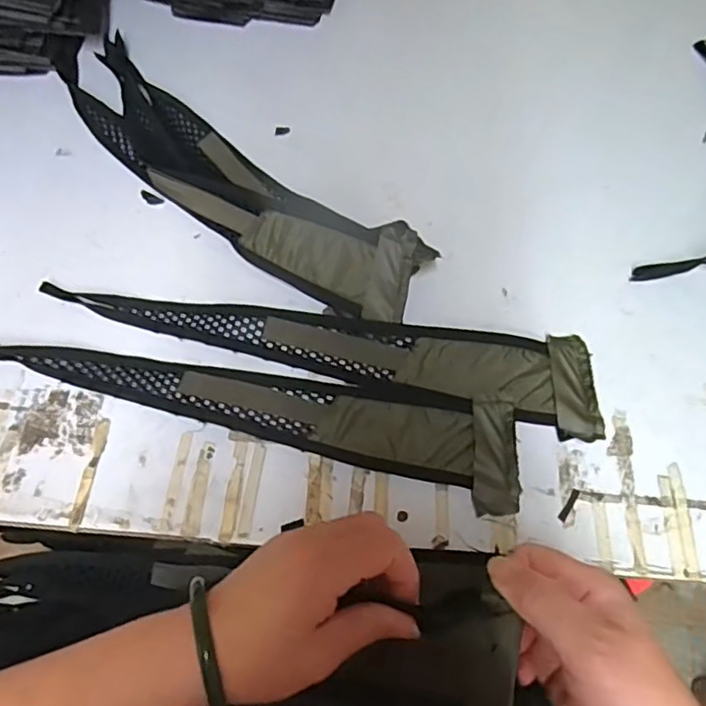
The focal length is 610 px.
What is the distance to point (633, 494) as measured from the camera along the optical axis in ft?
1.54

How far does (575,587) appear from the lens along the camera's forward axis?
0.30 meters

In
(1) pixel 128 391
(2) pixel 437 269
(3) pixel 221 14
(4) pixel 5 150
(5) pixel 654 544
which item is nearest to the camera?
(5) pixel 654 544

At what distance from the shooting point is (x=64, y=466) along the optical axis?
0.48 metres

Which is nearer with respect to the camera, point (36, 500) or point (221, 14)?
point (36, 500)

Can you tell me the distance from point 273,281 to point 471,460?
23.2 cm

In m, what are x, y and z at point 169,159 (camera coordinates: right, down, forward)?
(-0.182, -0.192, 0.599)

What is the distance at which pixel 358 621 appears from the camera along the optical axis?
31.0 cm

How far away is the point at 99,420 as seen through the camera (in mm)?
498

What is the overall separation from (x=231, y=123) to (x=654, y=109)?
1.462ft

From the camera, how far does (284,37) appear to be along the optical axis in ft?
2.29

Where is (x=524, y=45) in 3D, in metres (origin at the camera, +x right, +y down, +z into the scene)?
(0.195, -0.348, 0.687)

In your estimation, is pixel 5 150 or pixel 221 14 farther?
pixel 221 14

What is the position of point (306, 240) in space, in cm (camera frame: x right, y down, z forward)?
(-4.1, -9.9, 53.6)

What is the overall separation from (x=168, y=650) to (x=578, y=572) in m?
0.21

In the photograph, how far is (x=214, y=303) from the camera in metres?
0.55

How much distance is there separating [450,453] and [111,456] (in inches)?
10.59

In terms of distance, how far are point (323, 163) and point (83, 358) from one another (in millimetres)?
297

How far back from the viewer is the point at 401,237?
1.660ft

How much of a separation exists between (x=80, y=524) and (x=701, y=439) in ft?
1.61

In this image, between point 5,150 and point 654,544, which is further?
point 5,150

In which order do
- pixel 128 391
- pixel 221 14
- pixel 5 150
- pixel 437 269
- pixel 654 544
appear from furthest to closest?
pixel 221 14 > pixel 5 150 > pixel 437 269 > pixel 128 391 > pixel 654 544

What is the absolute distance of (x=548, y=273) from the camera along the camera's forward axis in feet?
1.82
